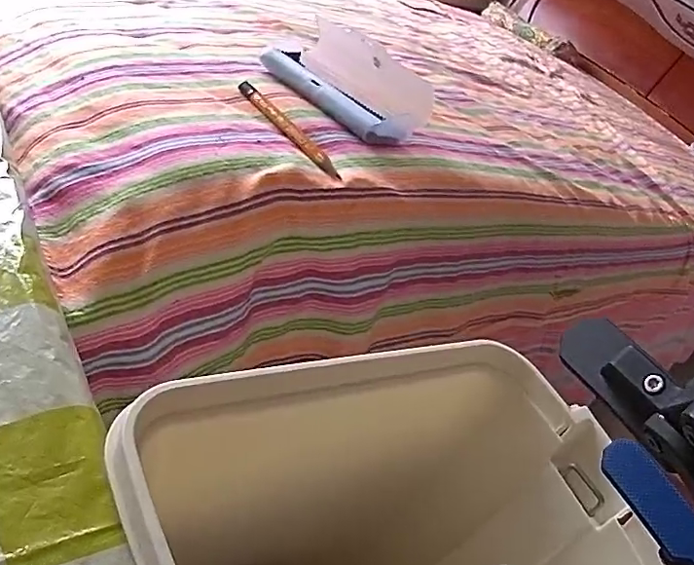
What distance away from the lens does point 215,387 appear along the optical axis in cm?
20.8

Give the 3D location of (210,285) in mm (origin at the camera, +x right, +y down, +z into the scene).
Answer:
(-77, 1, 336)

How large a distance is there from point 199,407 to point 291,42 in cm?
56.0

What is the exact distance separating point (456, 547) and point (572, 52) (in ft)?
6.985

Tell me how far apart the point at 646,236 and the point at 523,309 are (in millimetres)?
268

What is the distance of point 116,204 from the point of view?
12.76 inches

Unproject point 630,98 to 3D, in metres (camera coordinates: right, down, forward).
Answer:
(1.044, -0.721, 1.977)

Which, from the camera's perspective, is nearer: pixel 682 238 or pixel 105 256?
pixel 105 256

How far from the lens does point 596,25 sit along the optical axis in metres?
2.088

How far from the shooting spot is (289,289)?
1.291 ft

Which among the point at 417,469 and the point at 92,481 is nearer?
the point at 92,481

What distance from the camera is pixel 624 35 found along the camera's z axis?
200.9 cm

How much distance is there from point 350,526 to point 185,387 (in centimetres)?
16.2

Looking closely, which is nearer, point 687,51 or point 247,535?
point 247,535

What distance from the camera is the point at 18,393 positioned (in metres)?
0.186

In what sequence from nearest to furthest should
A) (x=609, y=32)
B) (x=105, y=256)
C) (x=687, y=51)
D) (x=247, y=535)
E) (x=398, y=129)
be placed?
(x=247, y=535) < (x=105, y=256) < (x=398, y=129) < (x=687, y=51) < (x=609, y=32)

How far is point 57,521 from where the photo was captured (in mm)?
154

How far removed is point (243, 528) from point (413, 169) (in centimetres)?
30.6

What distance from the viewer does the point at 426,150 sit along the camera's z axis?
19.92 inches

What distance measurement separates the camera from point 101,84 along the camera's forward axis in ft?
1.403

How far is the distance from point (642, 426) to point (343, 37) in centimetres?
47.6

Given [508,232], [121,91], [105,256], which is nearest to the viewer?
[105,256]

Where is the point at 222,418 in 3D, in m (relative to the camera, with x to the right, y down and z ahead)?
(-0.046, 0.049, 0.213)
